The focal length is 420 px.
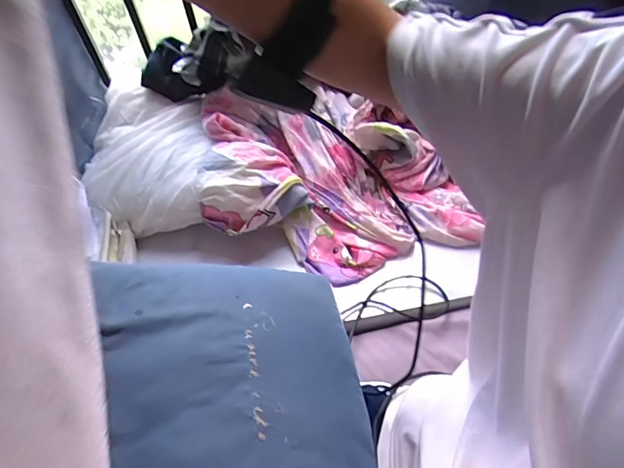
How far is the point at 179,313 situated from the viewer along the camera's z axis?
0.42 metres

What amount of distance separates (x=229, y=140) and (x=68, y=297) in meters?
0.58

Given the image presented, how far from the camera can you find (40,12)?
22.1 cm

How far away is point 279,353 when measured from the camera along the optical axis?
1.371 ft

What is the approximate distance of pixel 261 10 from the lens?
1.019 ft

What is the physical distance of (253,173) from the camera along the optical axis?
673 millimetres

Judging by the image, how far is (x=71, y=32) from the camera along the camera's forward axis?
2.561 ft

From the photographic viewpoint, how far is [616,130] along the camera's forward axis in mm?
221

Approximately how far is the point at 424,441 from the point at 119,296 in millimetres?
334

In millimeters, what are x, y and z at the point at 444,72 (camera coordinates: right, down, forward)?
(94, -115, 297)

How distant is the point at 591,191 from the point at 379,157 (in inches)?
20.26

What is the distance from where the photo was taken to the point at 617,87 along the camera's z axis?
21.7cm

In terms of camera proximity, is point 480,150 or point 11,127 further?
point 480,150

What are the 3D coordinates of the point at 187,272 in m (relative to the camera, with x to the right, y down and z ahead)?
(-0.135, 0.042, 0.462)

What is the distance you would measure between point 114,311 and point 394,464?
0.32 meters

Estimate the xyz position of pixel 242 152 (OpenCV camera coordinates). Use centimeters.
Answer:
(-11.5, -13.5, 70.0)

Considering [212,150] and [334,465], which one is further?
[212,150]

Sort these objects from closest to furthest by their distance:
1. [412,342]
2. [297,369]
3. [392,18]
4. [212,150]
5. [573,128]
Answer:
[573,128], [392,18], [297,369], [412,342], [212,150]

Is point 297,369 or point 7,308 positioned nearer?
point 7,308

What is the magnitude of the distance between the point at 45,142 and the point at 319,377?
1.008 ft

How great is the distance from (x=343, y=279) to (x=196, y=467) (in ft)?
1.19

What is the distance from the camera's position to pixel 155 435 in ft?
1.16

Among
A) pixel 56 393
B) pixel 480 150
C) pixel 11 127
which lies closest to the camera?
pixel 56 393
